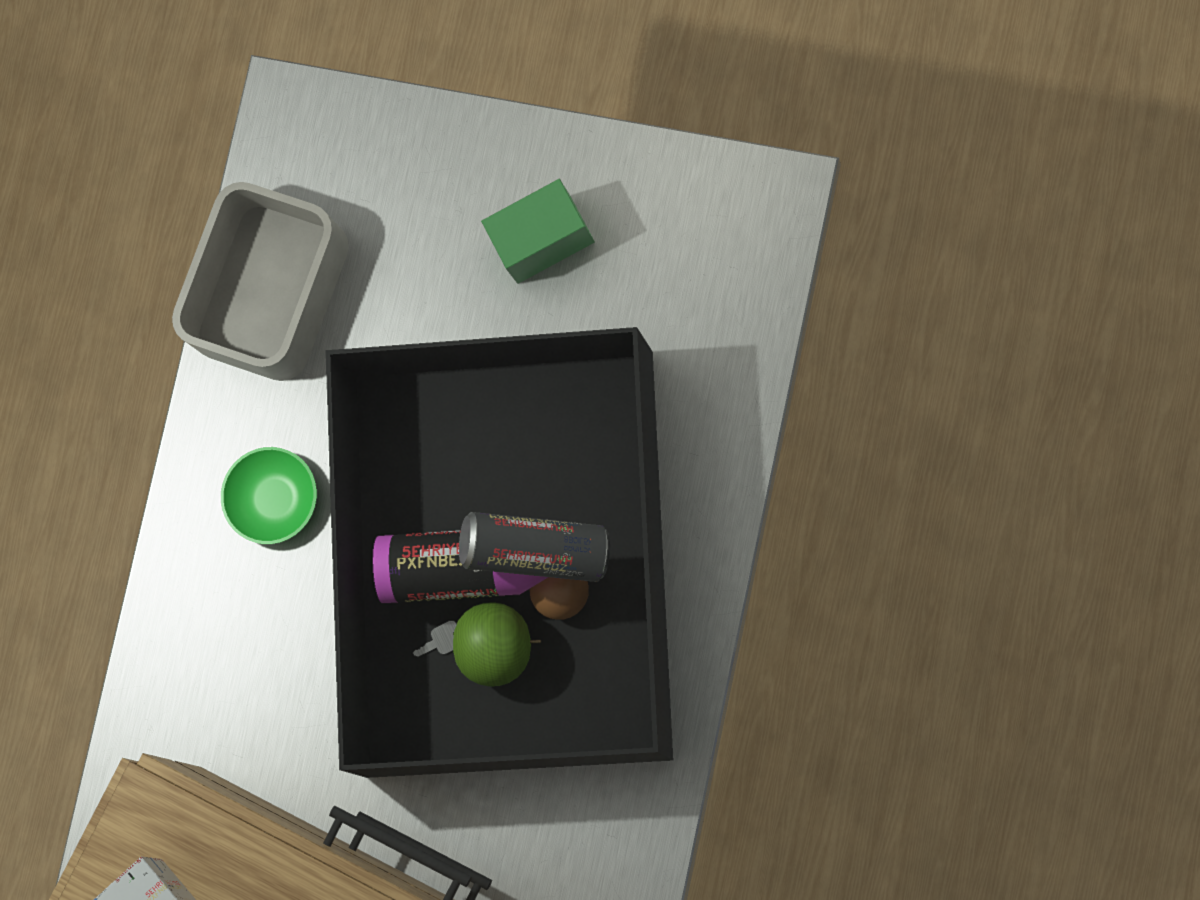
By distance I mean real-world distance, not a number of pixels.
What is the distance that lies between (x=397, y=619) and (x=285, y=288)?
0.35 meters

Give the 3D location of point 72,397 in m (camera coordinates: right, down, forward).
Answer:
(-0.683, -0.068, 4.087)

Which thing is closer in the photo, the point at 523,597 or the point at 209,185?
the point at 523,597

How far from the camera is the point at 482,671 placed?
2989 millimetres

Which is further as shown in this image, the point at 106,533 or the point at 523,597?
the point at 106,533

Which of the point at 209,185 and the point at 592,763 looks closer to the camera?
the point at 592,763

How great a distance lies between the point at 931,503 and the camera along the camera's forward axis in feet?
12.82

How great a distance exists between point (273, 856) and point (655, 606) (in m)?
0.43

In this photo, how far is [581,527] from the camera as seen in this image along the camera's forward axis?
9.641ft

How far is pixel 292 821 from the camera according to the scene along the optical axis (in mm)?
2965

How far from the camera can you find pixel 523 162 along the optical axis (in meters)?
3.14

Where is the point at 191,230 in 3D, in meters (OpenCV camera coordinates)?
(-0.531, -0.285, 4.101)

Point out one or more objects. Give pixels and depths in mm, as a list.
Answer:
- ball (559, 597): 3004 mm
- bowl (268, 495): 3115 mm

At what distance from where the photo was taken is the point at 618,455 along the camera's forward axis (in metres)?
3.07

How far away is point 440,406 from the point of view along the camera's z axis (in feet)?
10.19

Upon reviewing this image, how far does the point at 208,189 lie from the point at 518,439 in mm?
1152

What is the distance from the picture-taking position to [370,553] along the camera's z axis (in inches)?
121.75

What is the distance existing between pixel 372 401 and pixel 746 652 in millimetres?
941
